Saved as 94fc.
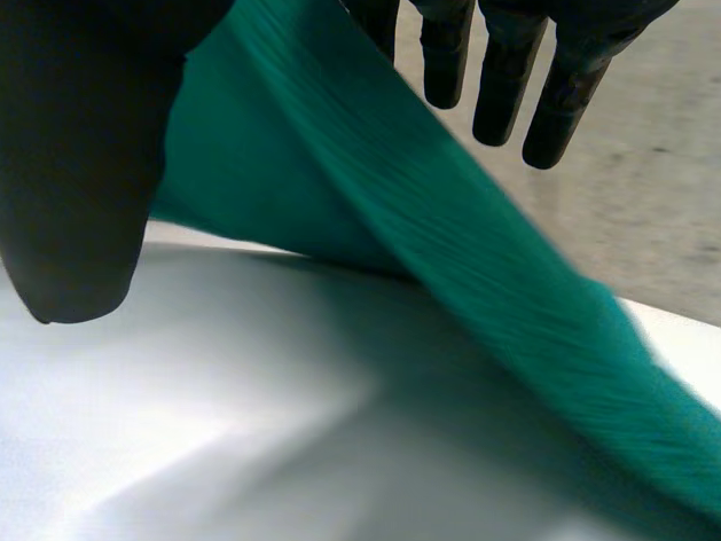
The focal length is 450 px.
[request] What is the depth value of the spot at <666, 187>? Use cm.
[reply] Along the camera's viewing axis, the spot at <666, 187> is 49.1 centimetres out.
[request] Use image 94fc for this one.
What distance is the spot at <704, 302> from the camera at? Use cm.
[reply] Looking through the camera, the spot at <704, 302> is about 48.8 centimetres away.
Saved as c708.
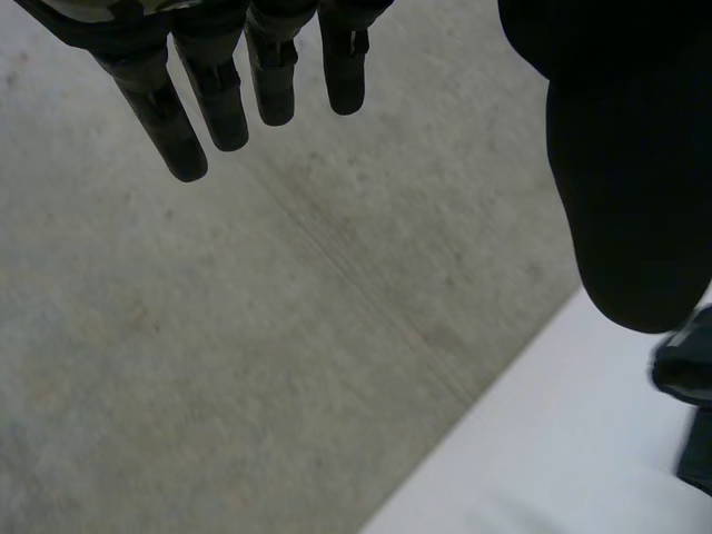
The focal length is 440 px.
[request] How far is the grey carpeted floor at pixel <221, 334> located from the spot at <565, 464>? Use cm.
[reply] The straight-line distance between the grey carpeted floor at pixel <221, 334> and the spot at <565, 464> is 42.5 centimetres.
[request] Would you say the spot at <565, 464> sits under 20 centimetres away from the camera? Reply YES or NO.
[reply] NO.
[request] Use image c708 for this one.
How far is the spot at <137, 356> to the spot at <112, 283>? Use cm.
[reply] The actual distance between the spot at <137, 356> and the spot at <112, 283> is close to 10.3 centimetres.
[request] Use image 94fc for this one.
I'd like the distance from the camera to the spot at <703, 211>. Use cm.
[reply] In camera coordinates, the spot at <703, 211> has a depth of 47.8 centimetres.
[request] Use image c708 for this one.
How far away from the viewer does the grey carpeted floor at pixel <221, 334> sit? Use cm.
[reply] The camera is separated from the grey carpeted floor at pixel <221, 334> by 58.3 centimetres.
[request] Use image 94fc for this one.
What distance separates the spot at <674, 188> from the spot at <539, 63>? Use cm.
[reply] As the crow flies, the spot at <674, 188> to the spot at <539, 63> is 20.9 centimetres.
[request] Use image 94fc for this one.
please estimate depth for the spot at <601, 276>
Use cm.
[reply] The spot at <601, 276> sits 53.8 centimetres from the camera.
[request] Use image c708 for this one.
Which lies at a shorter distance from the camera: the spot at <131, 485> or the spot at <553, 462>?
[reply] Comparing the spot at <131, 485> with the spot at <553, 462>, the nearer to the camera is the spot at <553, 462>.
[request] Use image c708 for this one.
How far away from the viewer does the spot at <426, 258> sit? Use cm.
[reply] The camera's distance to the spot at <426, 258> comes out to 64.7 centimetres.
